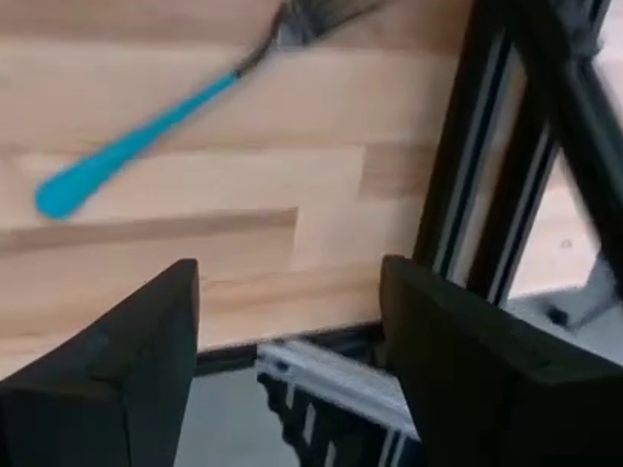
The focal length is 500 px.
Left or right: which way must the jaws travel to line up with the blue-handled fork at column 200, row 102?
left
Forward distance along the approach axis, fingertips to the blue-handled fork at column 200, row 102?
0.146 meters
